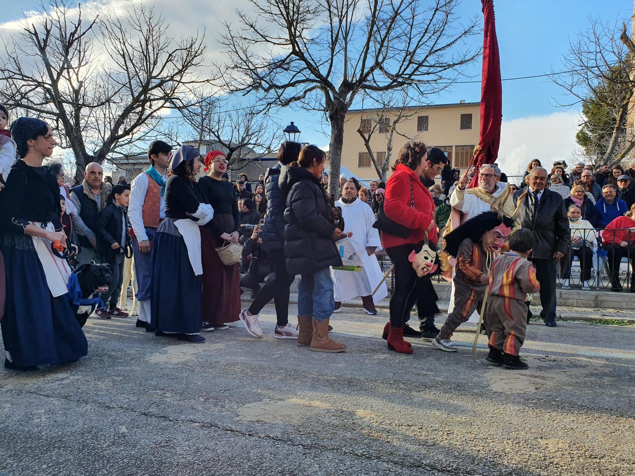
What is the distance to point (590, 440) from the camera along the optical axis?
3184 millimetres

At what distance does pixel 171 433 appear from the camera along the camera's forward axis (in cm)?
320

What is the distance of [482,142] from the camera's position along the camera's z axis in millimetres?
7102

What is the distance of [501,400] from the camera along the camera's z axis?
3918 millimetres

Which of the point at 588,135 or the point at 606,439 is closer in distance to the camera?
the point at 606,439

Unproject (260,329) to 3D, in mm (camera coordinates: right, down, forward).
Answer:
(-642, 1041, 6293)

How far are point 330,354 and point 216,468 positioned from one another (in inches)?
105

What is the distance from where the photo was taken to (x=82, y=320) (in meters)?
5.07

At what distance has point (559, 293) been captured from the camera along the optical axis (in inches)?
376

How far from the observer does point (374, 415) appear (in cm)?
352

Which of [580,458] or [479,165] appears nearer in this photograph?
[580,458]

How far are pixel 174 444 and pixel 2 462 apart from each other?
0.86 metres

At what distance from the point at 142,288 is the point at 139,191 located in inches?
44.8

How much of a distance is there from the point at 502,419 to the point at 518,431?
0.19m

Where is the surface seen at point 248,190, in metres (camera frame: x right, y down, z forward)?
(-2.20, -1.52, 17.78)

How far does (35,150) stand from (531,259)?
6122mm

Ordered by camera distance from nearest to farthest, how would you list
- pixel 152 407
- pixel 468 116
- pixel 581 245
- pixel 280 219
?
1. pixel 152 407
2. pixel 280 219
3. pixel 581 245
4. pixel 468 116

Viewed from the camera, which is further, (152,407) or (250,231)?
(250,231)

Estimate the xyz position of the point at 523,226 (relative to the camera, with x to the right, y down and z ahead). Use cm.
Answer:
(286, -17, 771)

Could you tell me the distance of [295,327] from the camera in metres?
6.72

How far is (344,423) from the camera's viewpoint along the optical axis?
11.0ft

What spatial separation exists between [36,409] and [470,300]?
12.7 feet

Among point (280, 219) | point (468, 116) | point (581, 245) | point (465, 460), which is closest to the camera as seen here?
point (465, 460)
